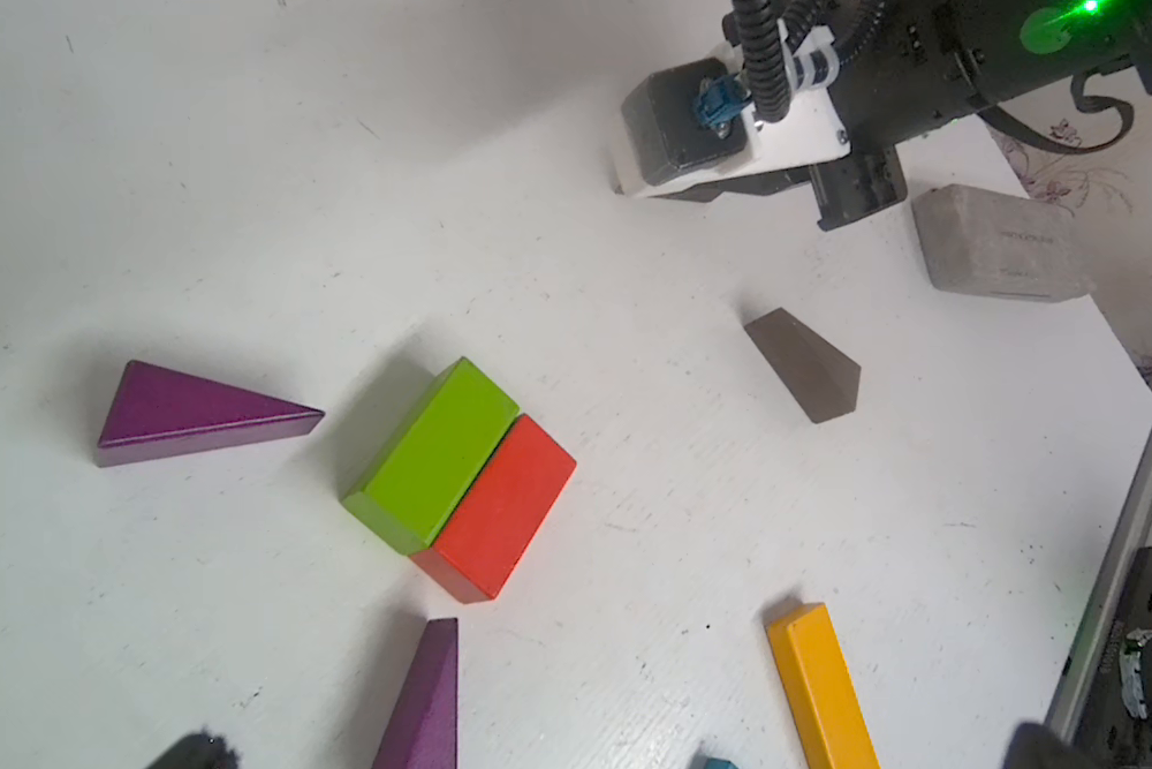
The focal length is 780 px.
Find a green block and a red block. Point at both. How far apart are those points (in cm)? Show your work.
Green block: at (437, 455), depth ≈ 27.4 cm
Red block: at (498, 518), depth ≈ 27.9 cm
Difference in the image plane ≈ 3.0 cm
Depth difference = 27.9 - 27.4 = 0.5 cm
Total distance = √(difference in the image plane² + depth difference²) = √(3.0² + 0.5²) = 3.0 cm
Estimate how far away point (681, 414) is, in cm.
37.5
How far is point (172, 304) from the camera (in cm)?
27.0
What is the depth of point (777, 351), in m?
0.41
